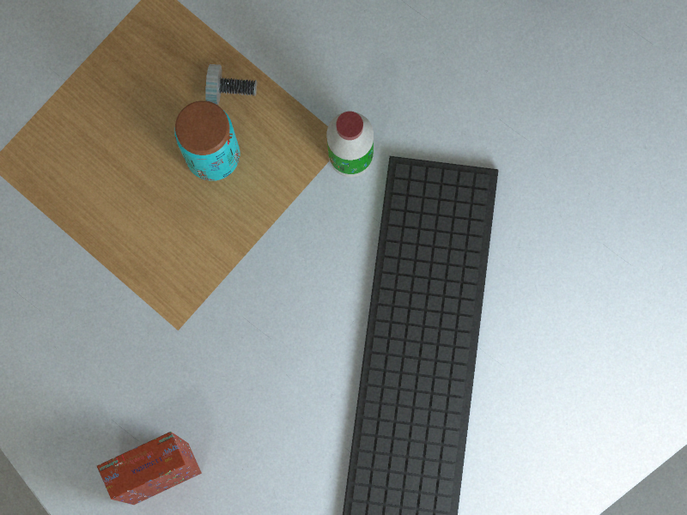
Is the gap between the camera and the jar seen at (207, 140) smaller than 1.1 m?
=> nope
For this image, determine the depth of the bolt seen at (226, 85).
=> 1.93 m
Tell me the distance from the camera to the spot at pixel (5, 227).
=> 1.94 m
